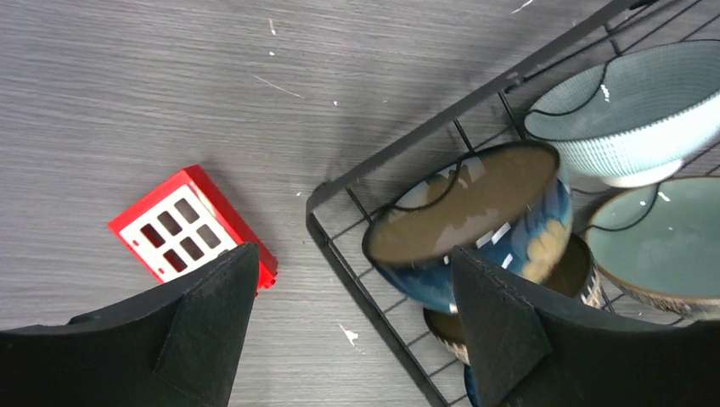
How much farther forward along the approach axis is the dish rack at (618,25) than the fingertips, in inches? 8.0 in
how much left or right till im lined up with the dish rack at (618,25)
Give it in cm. 20.1 cm right
